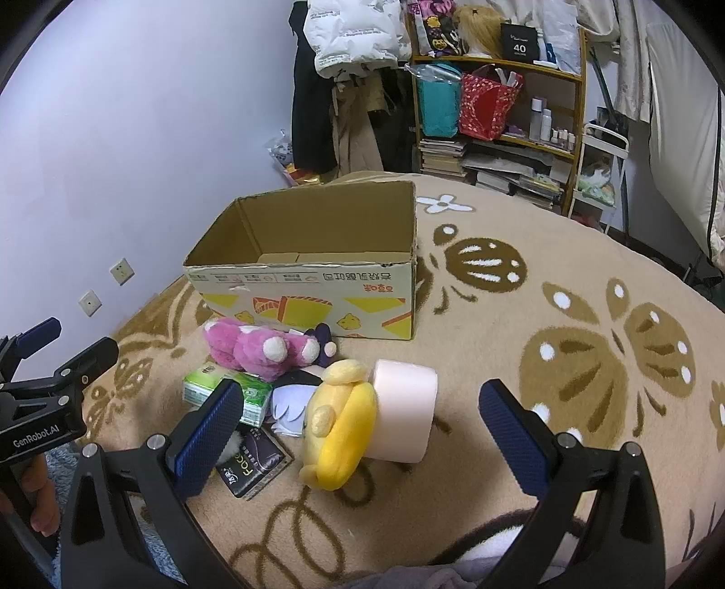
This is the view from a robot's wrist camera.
How far into the scene is the point at 291,209, counting from the camera, in cm?
=> 34.9 centimeters
For my depth test, please say which of the point at 512,209 and the pink plush at 258,346 is the farther object.
=> the point at 512,209
If you measured from the camera, would the black packet at 251,467 or the yellow dog plush at 339,435 be closer?
=> the yellow dog plush
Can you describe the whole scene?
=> A group of soft toys and small packages lies in front of an open cardboard box on a tan blanket with brown patterns. Behind it, clothes hang beside a wooden shelf filled with bags, bottles and papers. Black gripper jaws with dark blue pads reach in from the bottom of the view.
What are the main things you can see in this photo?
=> An open cardboard box, several plush toys, a pale pink roll, small packages, a patterned blanket, a shelf of belongings, hanging clothes and black gripper parts are in view.
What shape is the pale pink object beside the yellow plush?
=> Cylindrical
Need depth of the point at 337,434 from the camera. Measure in cm.
=> 14.9 centimeters
